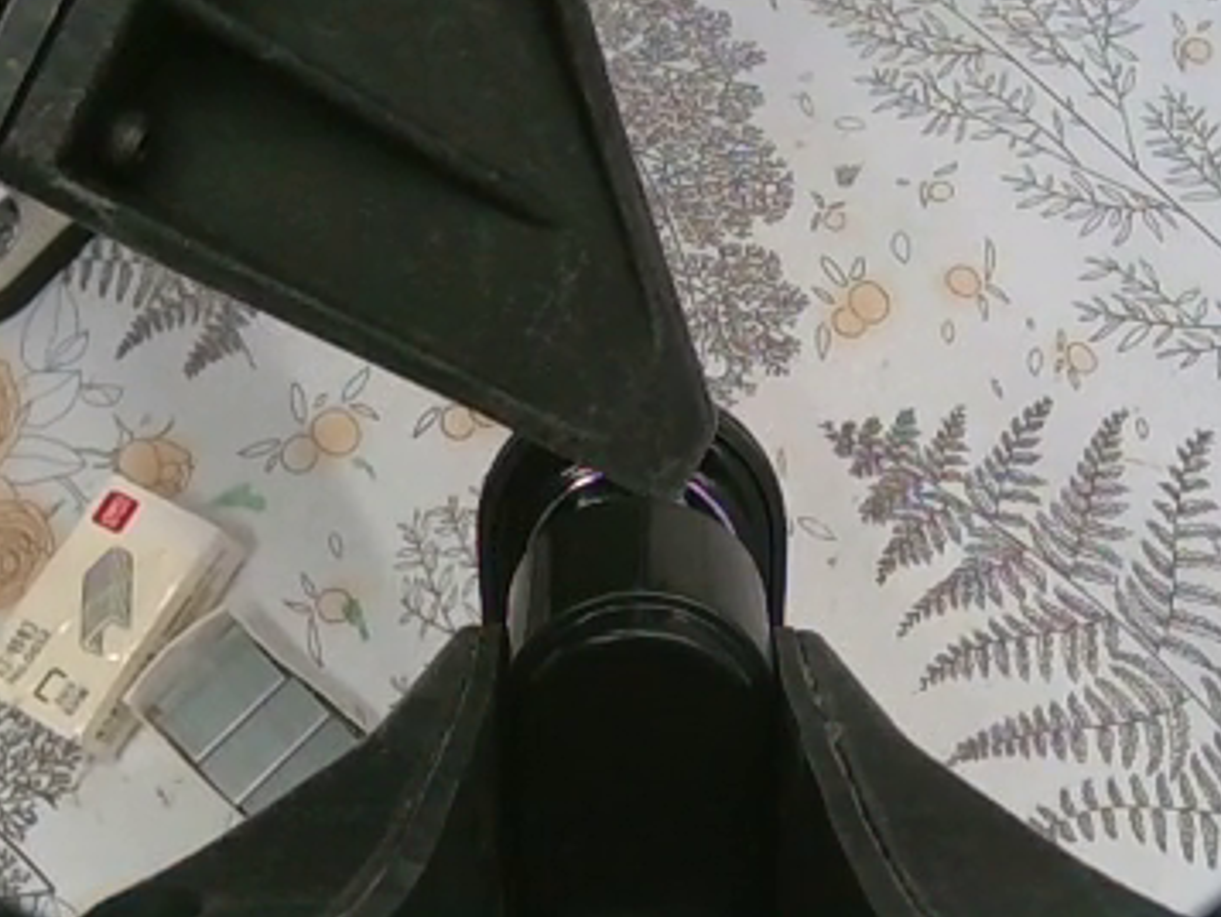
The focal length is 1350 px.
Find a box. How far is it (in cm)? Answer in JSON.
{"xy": [138, 566], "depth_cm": 29.1}
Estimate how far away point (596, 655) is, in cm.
12.0
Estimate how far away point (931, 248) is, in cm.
33.4
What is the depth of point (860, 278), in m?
0.331
